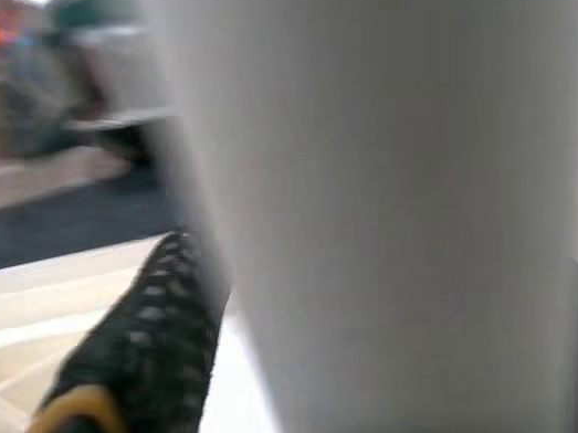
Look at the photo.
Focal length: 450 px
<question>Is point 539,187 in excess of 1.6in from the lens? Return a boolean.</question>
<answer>True</answer>
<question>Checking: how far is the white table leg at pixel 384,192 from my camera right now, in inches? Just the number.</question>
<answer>2.0</answer>
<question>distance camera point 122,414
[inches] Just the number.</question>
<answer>2.5</answer>
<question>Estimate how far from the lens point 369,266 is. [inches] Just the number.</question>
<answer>2.2</answer>
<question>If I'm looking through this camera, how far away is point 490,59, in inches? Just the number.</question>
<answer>1.8</answer>
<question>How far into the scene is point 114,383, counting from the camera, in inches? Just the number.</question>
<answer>2.5</answer>
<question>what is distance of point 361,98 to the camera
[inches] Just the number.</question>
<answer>1.8</answer>
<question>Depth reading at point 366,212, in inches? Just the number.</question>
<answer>2.0</answer>
